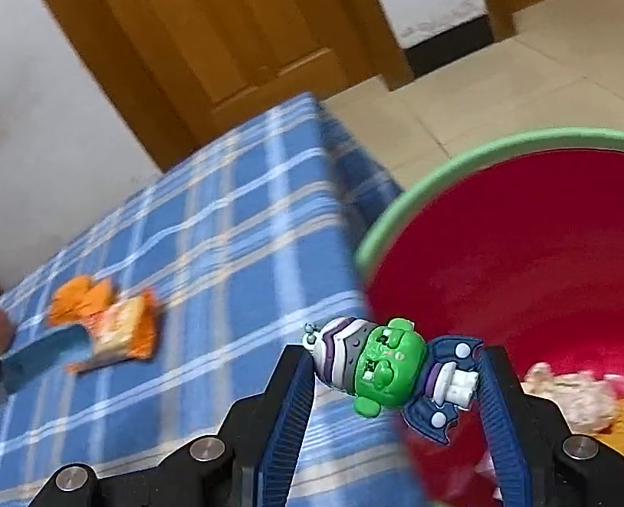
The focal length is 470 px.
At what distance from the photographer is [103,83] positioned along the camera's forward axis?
144.7cm

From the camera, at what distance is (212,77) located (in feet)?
5.659

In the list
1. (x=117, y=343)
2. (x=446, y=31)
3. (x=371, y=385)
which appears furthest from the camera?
(x=446, y=31)

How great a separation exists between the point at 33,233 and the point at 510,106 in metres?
1.858

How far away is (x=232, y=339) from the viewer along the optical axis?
25.1cm

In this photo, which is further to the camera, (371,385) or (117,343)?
(117,343)

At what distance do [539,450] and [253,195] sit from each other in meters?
0.296

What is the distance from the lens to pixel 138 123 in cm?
158.2

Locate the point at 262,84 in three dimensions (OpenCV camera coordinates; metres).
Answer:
(-0.209, -0.650, 1.763)

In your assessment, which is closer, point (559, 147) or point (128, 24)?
point (559, 147)

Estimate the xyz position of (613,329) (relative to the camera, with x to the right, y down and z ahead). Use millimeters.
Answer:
(244, 66, 328)

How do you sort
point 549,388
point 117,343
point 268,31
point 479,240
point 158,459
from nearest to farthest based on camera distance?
point 158,459, point 117,343, point 479,240, point 549,388, point 268,31

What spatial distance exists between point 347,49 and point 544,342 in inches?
62.64

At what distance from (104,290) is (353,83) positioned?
1635mm

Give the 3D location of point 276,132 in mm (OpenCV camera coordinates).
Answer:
(-32, -103, 398)

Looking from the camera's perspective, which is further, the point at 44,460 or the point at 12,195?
the point at 12,195

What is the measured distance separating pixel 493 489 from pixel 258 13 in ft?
5.545

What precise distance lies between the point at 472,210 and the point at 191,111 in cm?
170.8

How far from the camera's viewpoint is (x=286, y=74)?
1748mm

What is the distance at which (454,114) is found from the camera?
1320mm

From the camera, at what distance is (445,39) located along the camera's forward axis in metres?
1.507

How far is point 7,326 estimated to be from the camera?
0.421 meters

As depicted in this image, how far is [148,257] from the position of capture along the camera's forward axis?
1.208 ft
